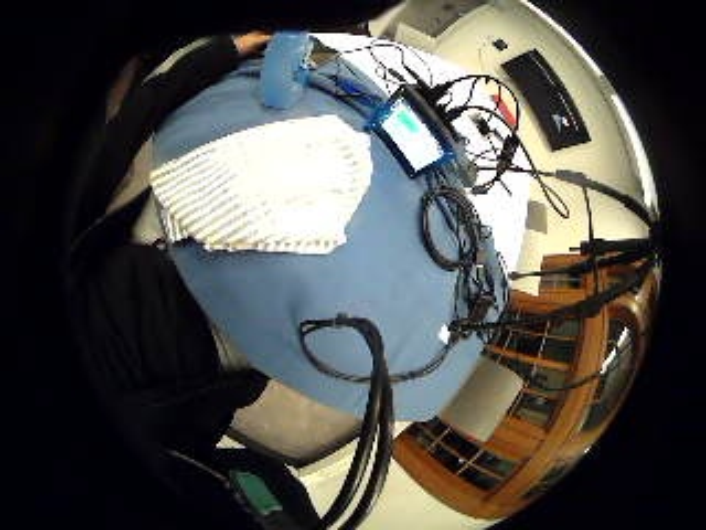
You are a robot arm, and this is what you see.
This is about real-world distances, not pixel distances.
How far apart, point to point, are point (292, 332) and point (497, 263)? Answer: About 510 millimeters
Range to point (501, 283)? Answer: About 394 millimeters
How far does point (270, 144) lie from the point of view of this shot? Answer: About 155 millimeters
